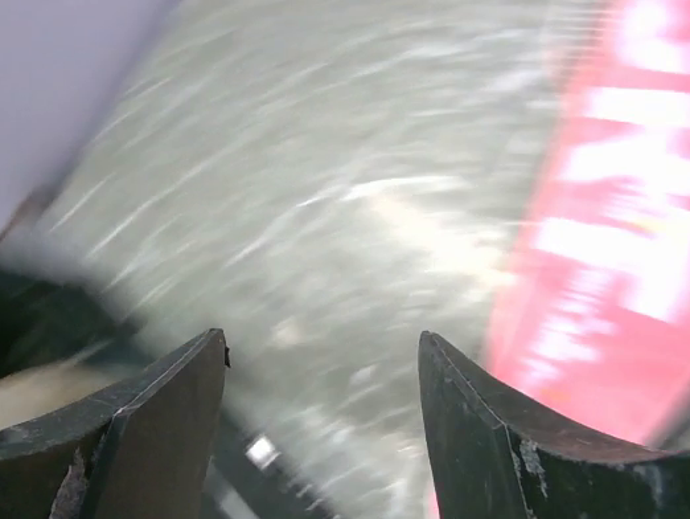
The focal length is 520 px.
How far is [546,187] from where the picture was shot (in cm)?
43.8

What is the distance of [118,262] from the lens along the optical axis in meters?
0.636

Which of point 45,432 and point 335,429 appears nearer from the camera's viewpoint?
point 45,432

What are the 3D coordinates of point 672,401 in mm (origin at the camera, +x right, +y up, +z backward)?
(228, -99, -357)

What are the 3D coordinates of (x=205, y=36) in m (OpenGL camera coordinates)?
(-0.179, 0.286, -0.671)

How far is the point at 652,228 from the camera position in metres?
0.391

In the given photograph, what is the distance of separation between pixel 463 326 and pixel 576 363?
10.3 cm

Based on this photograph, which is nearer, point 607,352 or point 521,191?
point 607,352

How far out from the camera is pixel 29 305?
234mm

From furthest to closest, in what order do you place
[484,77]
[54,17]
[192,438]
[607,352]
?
1. [54,17]
2. [484,77]
3. [607,352]
4. [192,438]

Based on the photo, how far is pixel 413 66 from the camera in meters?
0.544

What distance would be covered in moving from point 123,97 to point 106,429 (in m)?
0.724

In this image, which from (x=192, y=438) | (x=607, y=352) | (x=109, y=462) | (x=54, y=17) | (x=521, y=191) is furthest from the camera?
(x=54, y=17)

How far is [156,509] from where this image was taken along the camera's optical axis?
0.304ft

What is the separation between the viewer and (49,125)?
695mm

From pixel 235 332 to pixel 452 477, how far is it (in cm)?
46.7

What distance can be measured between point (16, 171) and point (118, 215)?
0.172 m

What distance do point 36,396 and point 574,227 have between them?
387mm

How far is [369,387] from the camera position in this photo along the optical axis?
47.9 centimetres

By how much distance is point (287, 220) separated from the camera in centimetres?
55.7

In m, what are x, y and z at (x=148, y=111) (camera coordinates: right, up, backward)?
(-0.256, 0.192, -0.678)

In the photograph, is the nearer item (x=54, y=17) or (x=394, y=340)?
(x=394, y=340)

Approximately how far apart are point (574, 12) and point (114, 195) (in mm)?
560
